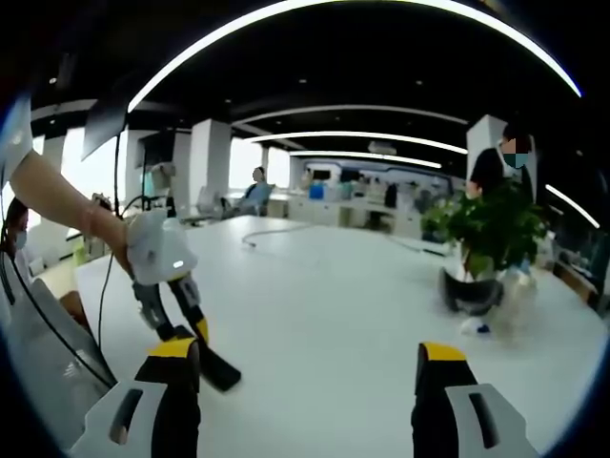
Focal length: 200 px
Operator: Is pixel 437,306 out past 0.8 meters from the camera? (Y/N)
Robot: N.
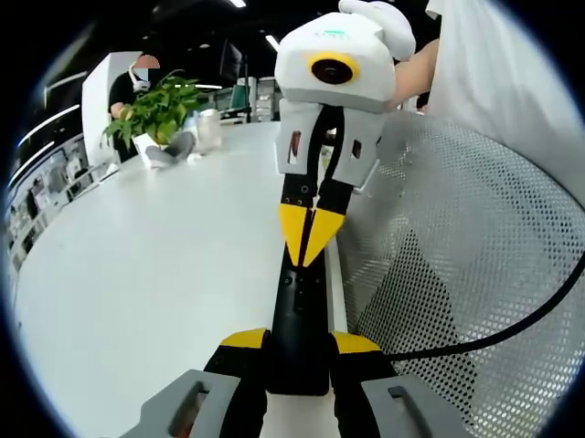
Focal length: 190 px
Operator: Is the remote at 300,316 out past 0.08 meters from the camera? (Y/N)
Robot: Y.
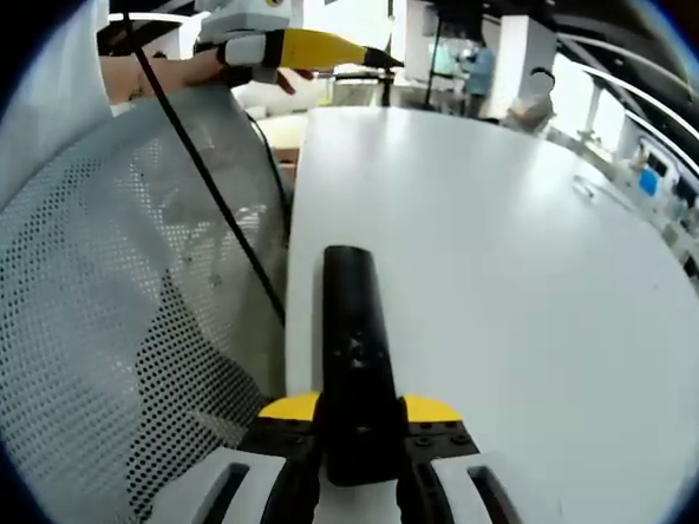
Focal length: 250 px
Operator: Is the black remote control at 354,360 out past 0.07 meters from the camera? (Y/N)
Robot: Y.
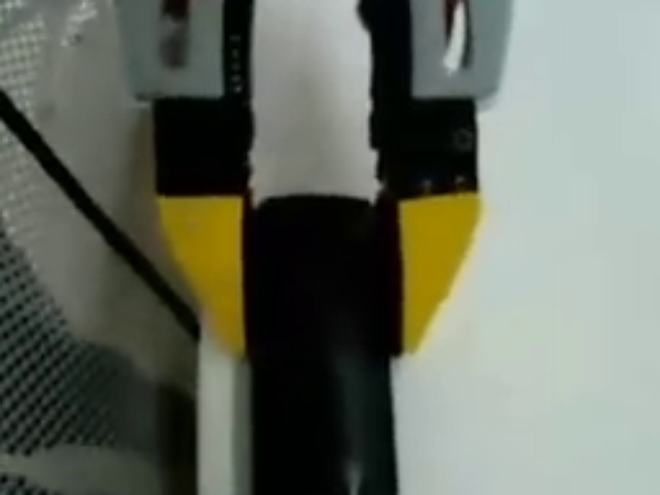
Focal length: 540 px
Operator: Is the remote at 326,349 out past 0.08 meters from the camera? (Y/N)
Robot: Y.
